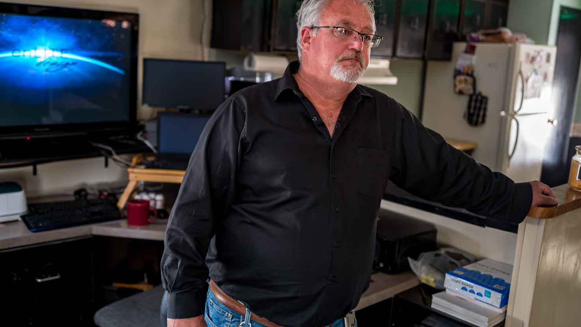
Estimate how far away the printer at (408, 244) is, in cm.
229.7
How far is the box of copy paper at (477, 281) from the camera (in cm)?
203.5
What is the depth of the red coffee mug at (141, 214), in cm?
272.3
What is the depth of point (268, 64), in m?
3.518
